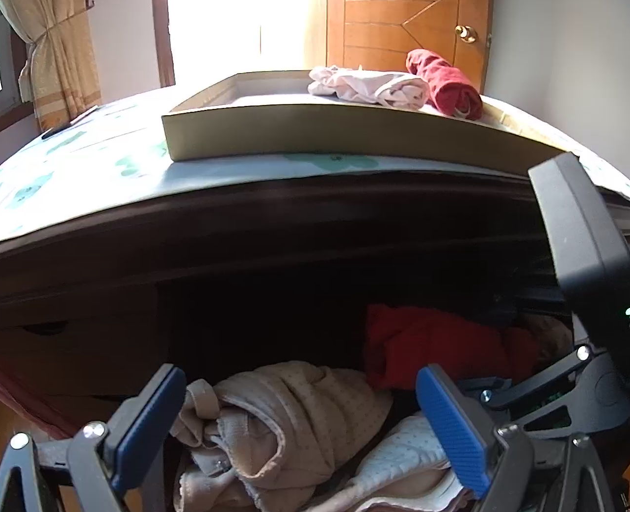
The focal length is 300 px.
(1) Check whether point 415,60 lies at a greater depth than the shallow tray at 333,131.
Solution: Yes.
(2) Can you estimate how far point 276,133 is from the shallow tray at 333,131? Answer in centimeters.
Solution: 2.8 cm.
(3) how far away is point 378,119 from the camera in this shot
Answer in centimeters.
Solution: 13.8 cm.
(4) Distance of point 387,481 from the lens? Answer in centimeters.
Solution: 9.6 cm.
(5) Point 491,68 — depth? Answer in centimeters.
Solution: 74.0 cm.
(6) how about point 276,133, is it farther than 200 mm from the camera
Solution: No.
